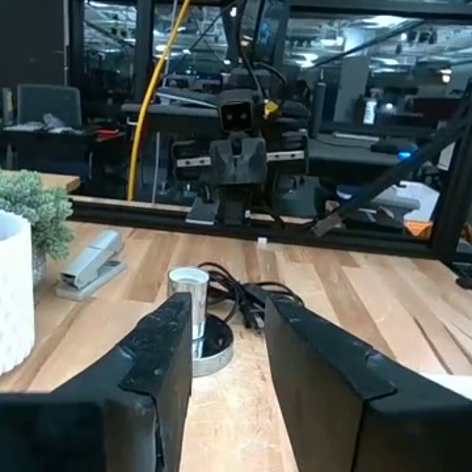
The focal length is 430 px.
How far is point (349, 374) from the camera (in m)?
0.064
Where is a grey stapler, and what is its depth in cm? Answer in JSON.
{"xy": [93, 268], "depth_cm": 52.0}
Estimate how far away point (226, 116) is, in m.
0.568
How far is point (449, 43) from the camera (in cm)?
320.3
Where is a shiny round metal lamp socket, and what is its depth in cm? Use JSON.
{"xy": [216, 352], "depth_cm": 38.5}
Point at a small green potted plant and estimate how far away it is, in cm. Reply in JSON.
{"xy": [15, 189], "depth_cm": 44.8}
